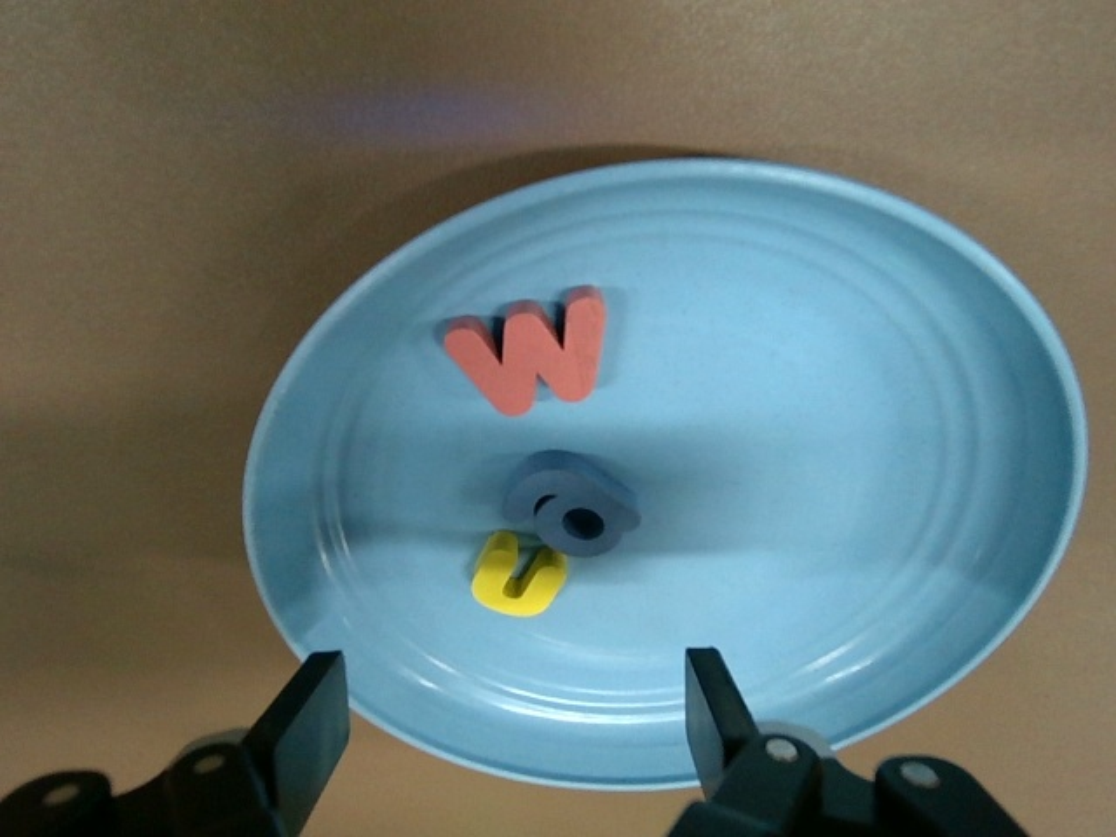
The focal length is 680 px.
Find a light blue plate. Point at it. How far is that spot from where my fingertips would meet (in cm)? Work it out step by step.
Where the fingertips would meet: pixel (517, 667), depth ≈ 16.4 cm
Light blue plate: pixel (834, 408), depth ≈ 16.6 cm
Ahead = object depth - fingertip depth = 16.6 - 16.4 = 0.2 cm
Right of the fingertips ≈ 7.8 cm
Down from the fingertips ≈ -6.3 cm
Total distance = sqrt(ahead^2 + right^2 + down^2) = sqrt(0.2^2 + 7.8^2 + (-6.3)^2) = 10.0 cm
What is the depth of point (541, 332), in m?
0.146
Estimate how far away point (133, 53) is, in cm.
12.4
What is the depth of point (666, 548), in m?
0.191
